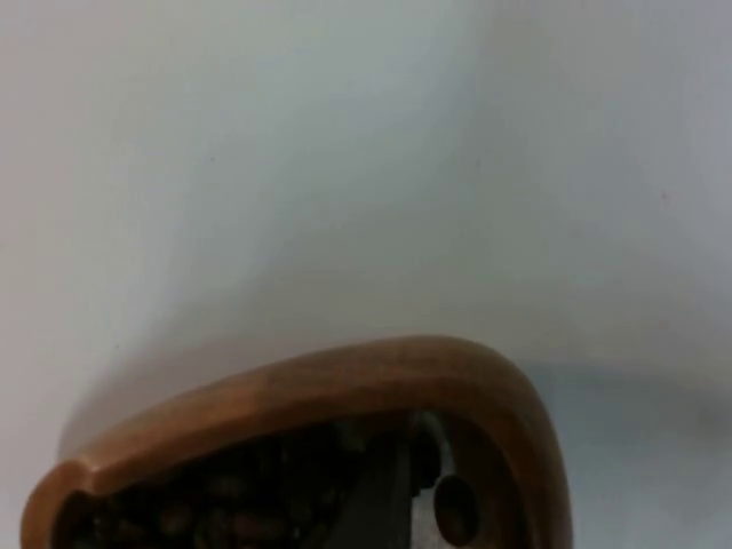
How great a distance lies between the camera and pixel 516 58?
129mm

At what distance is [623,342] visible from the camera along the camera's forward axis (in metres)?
0.135

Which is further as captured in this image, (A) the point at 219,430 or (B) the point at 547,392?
(B) the point at 547,392

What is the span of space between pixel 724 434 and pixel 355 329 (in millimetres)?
74

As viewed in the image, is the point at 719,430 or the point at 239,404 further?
the point at 719,430

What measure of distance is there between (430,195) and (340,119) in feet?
0.073

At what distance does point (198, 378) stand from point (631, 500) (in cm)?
8.9

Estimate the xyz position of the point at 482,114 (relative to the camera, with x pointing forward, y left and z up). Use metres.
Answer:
(0.130, -0.022, 0.033)

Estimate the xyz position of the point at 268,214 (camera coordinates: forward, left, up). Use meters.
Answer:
(0.134, 0.018, 0.015)

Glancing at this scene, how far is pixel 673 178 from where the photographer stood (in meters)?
0.131

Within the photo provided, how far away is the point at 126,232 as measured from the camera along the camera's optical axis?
135 millimetres

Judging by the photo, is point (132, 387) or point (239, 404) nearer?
point (239, 404)

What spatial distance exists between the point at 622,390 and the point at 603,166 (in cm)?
4.3

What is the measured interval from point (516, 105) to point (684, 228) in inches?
1.53

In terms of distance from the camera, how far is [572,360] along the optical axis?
13.5 centimetres

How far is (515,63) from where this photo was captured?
0.129 metres

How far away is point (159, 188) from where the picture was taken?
134 millimetres

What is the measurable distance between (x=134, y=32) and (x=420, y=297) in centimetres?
7.3

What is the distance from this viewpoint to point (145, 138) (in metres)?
0.132

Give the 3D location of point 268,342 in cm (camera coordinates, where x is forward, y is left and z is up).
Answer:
(13.7, 1.9, -0.9)

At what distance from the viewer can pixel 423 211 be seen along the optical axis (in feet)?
0.435
